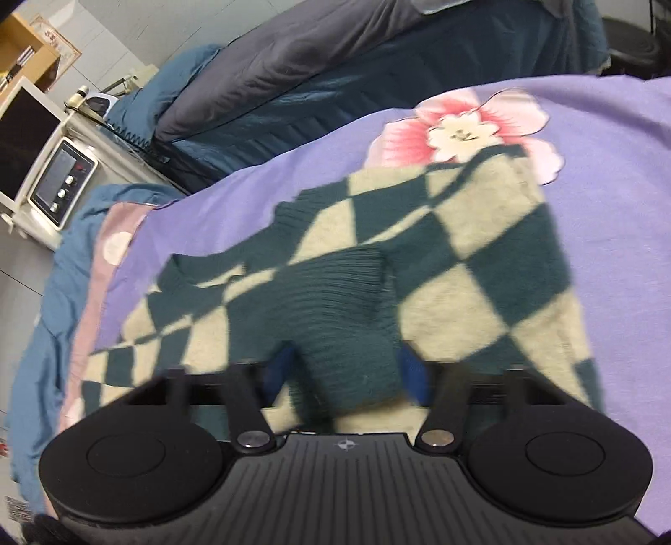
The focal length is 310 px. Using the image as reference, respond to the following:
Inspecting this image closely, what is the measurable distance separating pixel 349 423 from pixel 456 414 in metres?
0.102

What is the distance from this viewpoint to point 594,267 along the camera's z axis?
138 mm

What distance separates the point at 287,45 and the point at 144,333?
71.6 cm

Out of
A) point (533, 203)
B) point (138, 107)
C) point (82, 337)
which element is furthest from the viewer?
point (138, 107)

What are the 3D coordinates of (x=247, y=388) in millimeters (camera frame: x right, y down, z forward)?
(-27, 31, 79)

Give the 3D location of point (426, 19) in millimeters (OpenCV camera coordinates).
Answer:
(148, -470, 426)

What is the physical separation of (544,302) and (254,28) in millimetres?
1580

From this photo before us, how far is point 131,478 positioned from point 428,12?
0.648m

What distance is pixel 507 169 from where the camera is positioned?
0.152 metres

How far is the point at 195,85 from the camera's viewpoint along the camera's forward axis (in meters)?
1.015

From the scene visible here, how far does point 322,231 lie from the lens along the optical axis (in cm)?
23.0

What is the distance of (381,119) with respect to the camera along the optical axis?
27.5 centimetres

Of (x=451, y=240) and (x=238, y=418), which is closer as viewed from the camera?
(x=238, y=418)

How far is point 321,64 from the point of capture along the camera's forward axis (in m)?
0.616

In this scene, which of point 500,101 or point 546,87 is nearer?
point 546,87

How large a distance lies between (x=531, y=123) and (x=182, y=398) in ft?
0.916

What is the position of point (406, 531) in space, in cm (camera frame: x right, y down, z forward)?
(0.9, 3.9, 3.5)

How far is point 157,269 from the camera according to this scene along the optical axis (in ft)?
1.187

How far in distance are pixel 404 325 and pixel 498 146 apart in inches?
4.67

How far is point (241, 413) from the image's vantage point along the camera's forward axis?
67 mm

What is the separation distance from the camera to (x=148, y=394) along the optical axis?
0.236 ft

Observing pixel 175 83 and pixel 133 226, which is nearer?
pixel 133 226

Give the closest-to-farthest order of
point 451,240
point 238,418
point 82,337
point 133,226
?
point 238,418 → point 451,240 → point 82,337 → point 133,226
